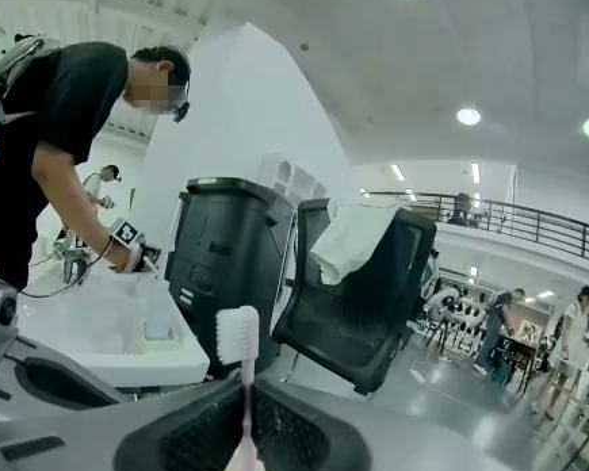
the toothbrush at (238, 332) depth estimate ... 9cm
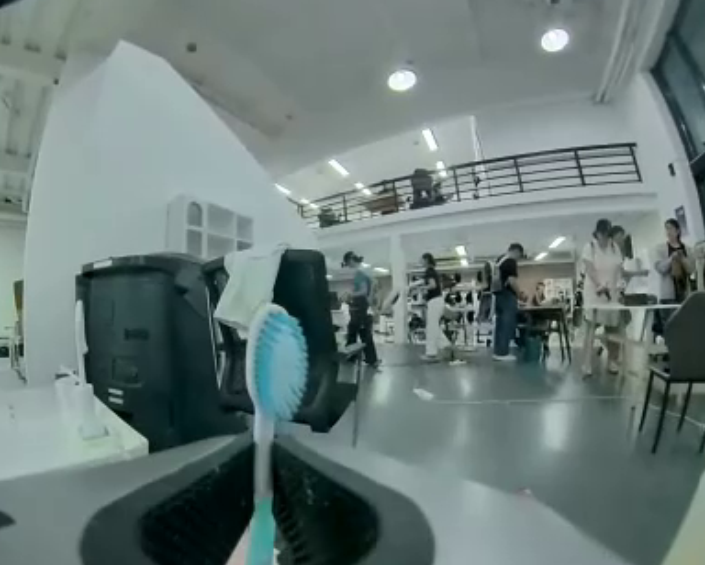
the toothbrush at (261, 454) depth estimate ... 9cm
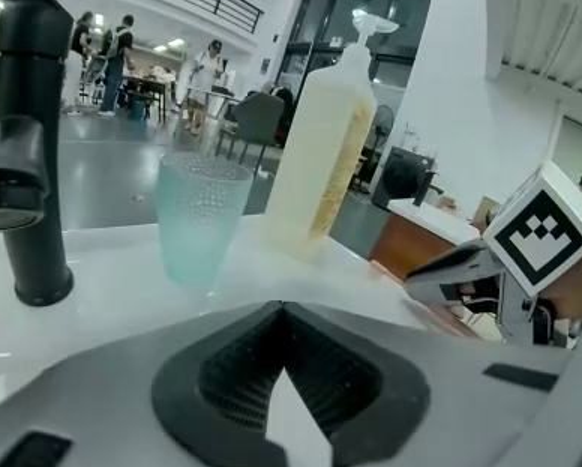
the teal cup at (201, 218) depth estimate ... 16cm
